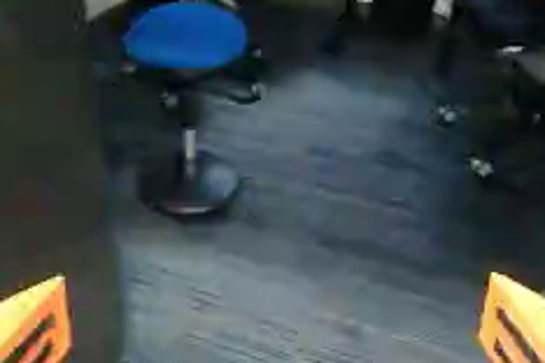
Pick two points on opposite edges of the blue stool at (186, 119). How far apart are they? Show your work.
Physical span ≈ 60.7 cm
Edge pixels: (186, 1), (186, 217)
Span in pixels = 217 - 1 = 216 px
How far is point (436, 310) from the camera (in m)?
1.44
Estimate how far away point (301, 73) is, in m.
2.55
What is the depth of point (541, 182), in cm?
191.6
